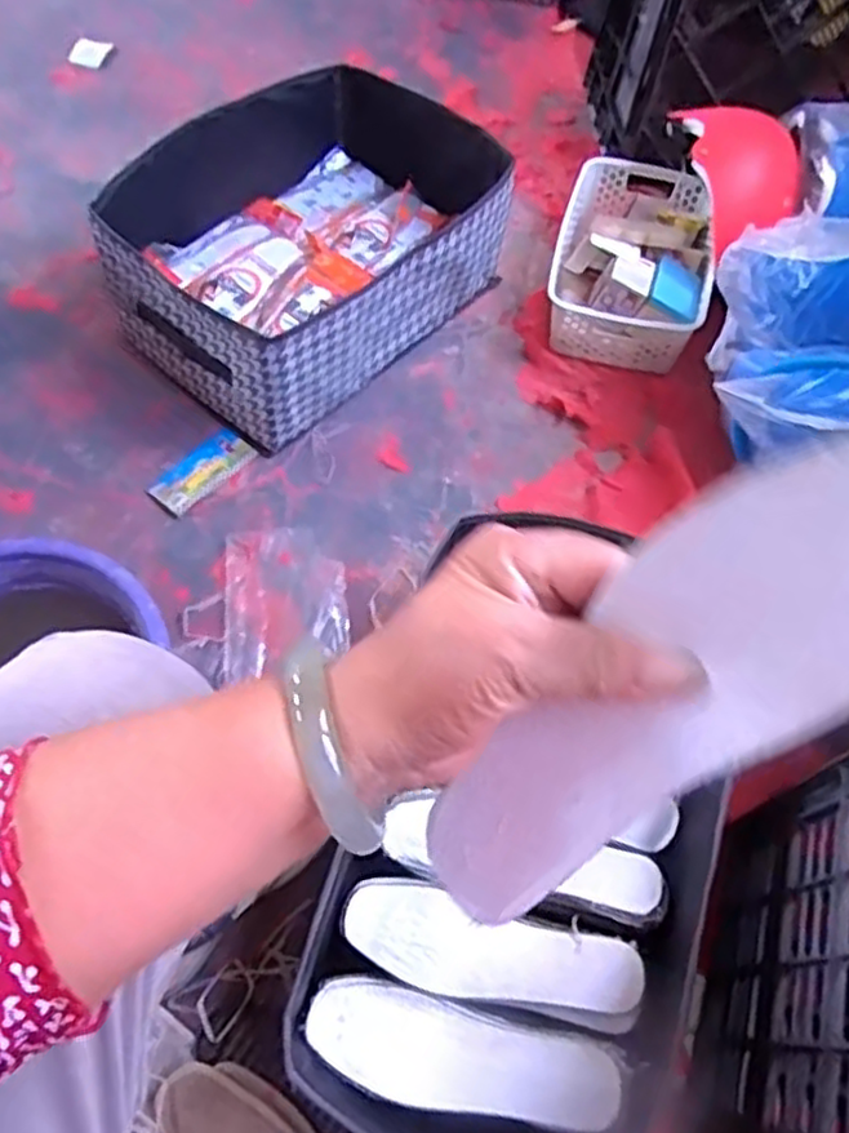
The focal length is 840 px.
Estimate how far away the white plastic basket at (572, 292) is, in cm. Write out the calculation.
Edges: (630, 160), (630, 370)
True span: about 28.1 cm
Span in pixels = 370 - 160 = 210 px
Distance = focal length * true span / span in pixels = 840 * 28.1 / 210 = 112.4 cm
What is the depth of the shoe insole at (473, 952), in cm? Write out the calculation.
Edges: (344, 915), (641, 1002)
True span: about 23.4 cm
Span in pixels = sqrt((641 - 344)^2 + (1002 - 915)^2) = 309 px
Distance = focal length * true span / span in pixels = 840 * 23.4 / 309 = 63.6 cm
